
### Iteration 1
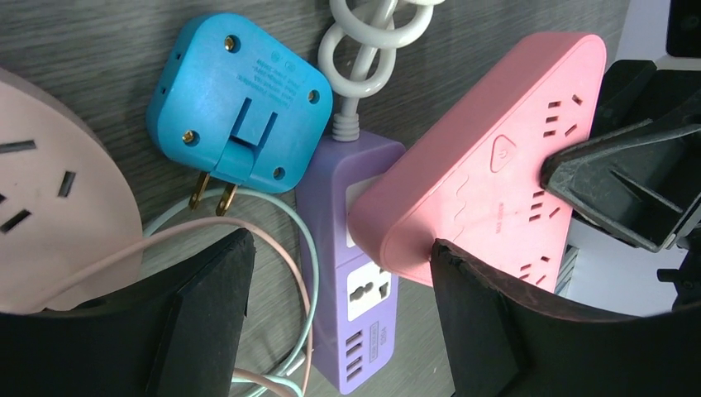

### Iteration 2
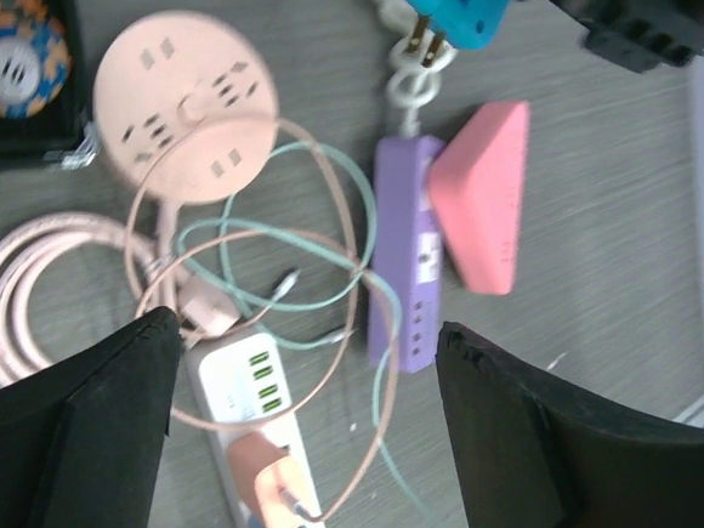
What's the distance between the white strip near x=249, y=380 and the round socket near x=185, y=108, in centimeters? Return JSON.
{"estimate_cm": 15.8}
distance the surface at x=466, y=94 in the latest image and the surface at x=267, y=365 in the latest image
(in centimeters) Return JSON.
{"estimate_cm": 26.8}
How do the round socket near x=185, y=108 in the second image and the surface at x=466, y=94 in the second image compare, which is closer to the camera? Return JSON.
{"estimate": "round socket near x=185, y=108 in the second image"}
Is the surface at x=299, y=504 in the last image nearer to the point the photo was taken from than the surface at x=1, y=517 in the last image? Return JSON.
{"estimate": false}
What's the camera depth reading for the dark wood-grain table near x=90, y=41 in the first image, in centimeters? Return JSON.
{"estimate_cm": 10.9}
